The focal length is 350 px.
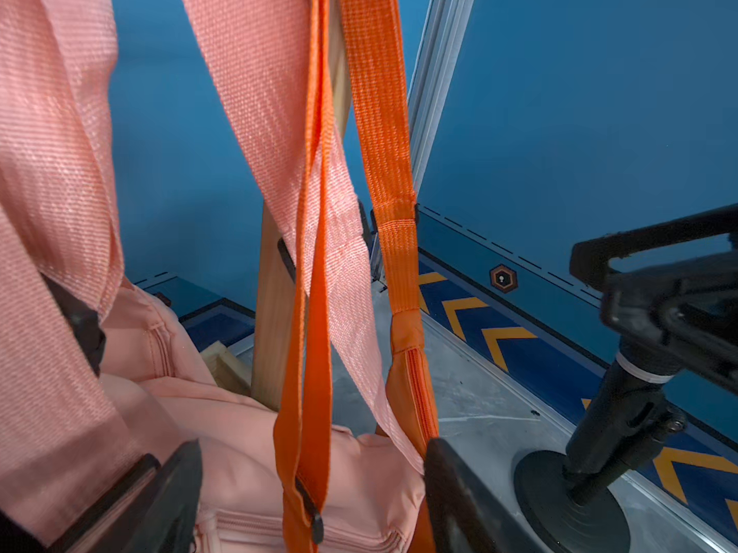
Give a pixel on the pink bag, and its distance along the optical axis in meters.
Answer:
(249, 441), 0.285 meters

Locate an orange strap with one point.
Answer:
(317, 361)

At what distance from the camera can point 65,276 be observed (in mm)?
95

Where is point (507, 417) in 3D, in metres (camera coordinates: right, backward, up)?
(0.190, -0.535, -0.185)

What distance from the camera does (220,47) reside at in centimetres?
9.1

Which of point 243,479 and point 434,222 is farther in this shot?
point 434,222

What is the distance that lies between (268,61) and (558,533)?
0.505 meters

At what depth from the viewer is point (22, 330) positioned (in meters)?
0.079

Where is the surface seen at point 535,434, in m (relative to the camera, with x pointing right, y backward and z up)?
(0.222, -0.525, -0.202)

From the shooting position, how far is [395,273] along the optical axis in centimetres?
25.8

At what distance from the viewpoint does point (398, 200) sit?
21.7 centimetres

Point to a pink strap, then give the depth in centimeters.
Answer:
[259,91], 9.8 centimeters

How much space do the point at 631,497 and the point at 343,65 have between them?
580 mm

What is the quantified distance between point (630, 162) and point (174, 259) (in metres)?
0.554

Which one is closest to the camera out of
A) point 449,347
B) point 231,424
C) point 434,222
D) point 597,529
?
point 231,424

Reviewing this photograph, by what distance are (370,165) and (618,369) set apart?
0.286m

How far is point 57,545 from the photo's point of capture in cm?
10.2

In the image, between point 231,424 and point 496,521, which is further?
point 231,424

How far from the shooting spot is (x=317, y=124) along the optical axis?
10.3 cm

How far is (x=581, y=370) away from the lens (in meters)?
0.580
